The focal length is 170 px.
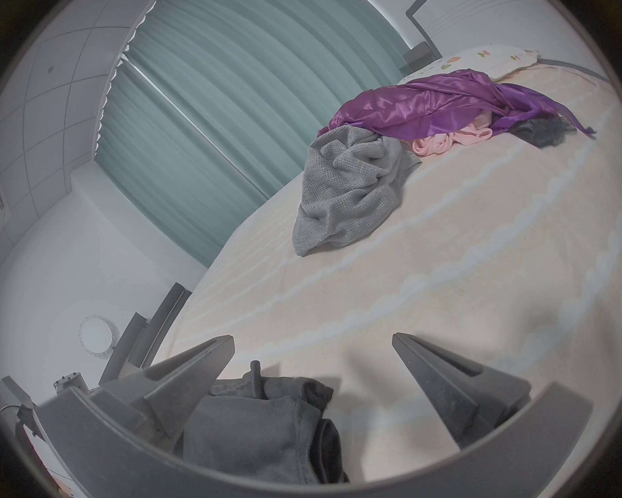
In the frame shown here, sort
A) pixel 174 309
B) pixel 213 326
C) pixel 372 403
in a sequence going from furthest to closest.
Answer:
pixel 174 309, pixel 213 326, pixel 372 403

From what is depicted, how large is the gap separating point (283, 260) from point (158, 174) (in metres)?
2.193

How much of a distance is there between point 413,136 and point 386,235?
0.188 metres

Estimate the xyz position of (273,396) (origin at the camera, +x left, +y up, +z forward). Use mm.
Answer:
(31, -122, 116)

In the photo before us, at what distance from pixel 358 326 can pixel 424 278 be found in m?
0.066

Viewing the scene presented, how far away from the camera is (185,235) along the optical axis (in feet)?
6.664

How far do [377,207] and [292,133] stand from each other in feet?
4.366

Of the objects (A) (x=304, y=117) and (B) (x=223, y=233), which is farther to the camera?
(B) (x=223, y=233)

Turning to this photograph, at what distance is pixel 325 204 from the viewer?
0.195 m

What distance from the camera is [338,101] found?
1.023m

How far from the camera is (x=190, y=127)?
1167mm

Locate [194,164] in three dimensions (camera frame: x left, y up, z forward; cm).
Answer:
(113.2, 81.9, 139.8)

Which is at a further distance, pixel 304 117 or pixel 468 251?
pixel 304 117

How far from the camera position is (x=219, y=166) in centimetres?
140.3

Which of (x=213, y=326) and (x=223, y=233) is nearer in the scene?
(x=213, y=326)

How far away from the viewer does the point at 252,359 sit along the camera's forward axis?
0.625 ft

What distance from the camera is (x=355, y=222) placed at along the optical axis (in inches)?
7.72

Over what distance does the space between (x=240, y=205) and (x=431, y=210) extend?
5.772 feet

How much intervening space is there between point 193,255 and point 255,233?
219.2cm

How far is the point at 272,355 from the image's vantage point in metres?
0.176

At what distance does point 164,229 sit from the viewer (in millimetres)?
2005

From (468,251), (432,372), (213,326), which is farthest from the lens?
(213,326)

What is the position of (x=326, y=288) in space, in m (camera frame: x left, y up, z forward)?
(-0.018, -0.044, 0.194)
